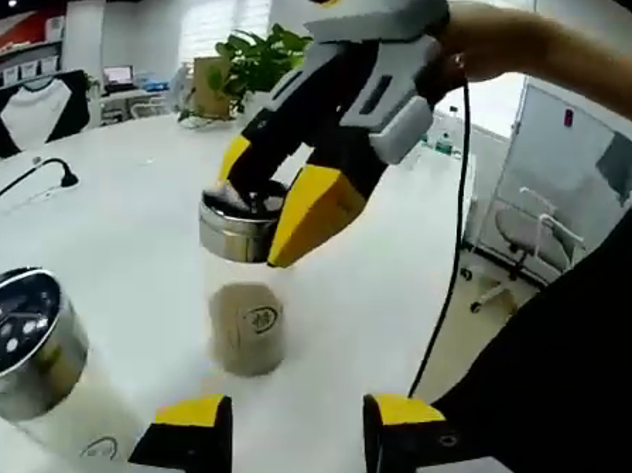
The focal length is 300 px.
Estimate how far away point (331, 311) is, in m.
0.262
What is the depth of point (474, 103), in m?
1.617
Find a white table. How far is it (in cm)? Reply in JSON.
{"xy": [108, 249], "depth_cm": 28.2}
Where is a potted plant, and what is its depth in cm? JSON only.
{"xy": [249, 65], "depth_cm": 74.7}
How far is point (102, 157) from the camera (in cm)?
54.0
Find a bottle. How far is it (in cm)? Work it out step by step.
Pixel: (245, 284)
Endpoints: (207, 280), (284, 278)
Size in the image = √((284 - 207)² + (280 - 278)²) = 77 px
Real size ≈ 4.1 cm
Depth = focal length × real size / size in the image = 300 × 4.1 / 77 = 16.0 cm
